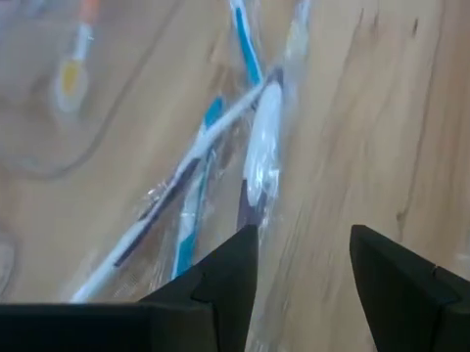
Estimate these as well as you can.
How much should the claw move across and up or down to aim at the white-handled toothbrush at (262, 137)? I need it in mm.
21 millimeters to the left, then 17 millimeters up
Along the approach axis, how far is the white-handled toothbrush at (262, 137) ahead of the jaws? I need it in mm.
79 millimeters
